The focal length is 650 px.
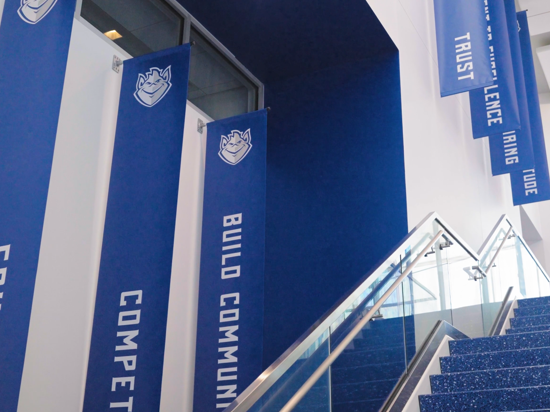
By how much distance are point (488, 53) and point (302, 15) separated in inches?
66.1

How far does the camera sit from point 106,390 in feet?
11.9

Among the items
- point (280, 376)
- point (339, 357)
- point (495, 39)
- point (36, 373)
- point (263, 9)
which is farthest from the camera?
point (495, 39)

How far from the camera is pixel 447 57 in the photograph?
19.0 feet

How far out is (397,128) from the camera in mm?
5747

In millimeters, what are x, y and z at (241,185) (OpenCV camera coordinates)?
(-254, -154, 5074)

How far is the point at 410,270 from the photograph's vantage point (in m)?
4.16

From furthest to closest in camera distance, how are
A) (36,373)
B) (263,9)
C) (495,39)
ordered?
(495,39)
(263,9)
(36,373)

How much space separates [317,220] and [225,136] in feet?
4.02

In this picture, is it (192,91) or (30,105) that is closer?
(30,105)

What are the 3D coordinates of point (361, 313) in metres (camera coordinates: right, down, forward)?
(0.46, 0.57, 3.43)

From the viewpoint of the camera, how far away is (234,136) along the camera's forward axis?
206 inches

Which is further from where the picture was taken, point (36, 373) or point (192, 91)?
point (192, 91)

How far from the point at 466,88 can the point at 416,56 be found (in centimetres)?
110

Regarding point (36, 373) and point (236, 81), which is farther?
point (236, 81)

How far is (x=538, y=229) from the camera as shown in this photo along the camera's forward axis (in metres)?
13.0

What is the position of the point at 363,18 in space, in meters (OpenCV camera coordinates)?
(0.75, -1.59, 5.50)

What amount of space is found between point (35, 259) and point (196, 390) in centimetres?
207

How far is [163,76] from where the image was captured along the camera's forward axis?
4.22 metres

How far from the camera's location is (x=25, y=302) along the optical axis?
117 inches

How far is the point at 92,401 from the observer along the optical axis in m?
3.67

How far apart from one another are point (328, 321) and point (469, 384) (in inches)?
60.6

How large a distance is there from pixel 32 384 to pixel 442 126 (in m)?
5.02
